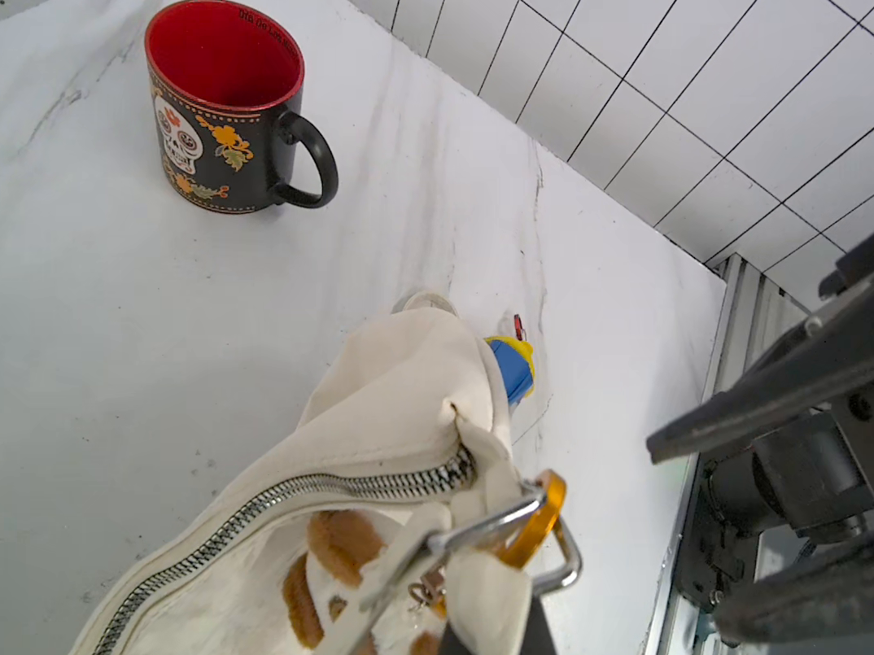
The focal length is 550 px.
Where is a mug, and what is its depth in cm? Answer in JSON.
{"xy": [227, 67], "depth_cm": 42.1}
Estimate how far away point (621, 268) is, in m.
0.591
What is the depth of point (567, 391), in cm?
49.2
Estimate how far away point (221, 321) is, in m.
0.404
